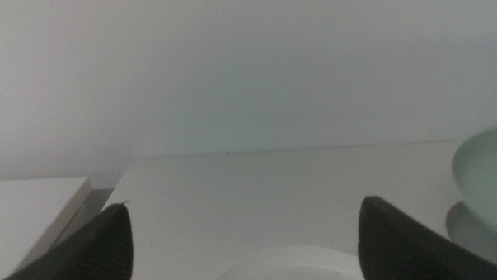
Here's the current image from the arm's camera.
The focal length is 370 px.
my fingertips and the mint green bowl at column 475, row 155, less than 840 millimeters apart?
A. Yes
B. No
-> A
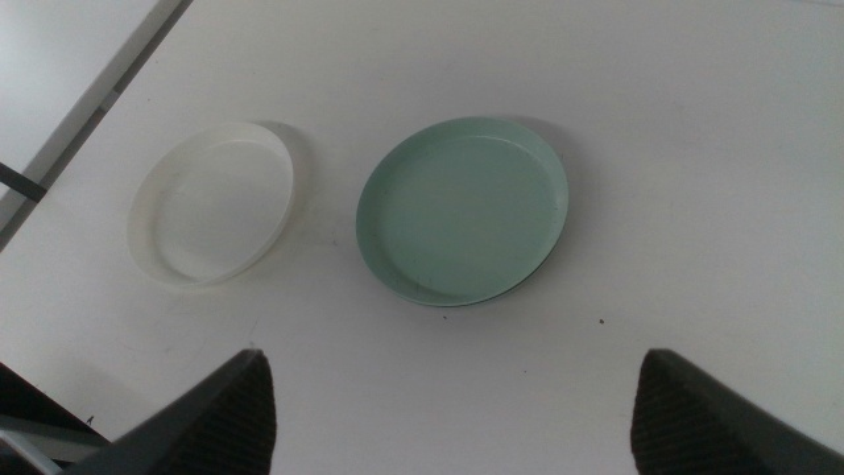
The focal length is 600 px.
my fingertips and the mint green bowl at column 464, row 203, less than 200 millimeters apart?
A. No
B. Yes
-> A
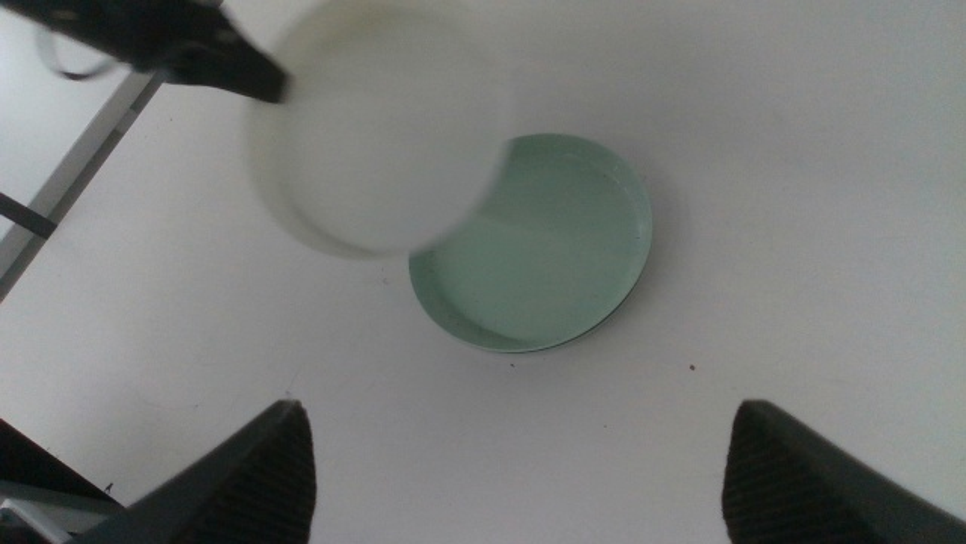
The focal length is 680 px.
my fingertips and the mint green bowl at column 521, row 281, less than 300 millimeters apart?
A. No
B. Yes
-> A
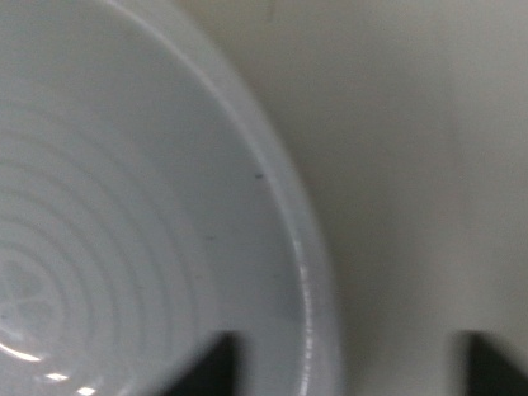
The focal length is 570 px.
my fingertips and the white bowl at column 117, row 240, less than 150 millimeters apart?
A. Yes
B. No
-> A
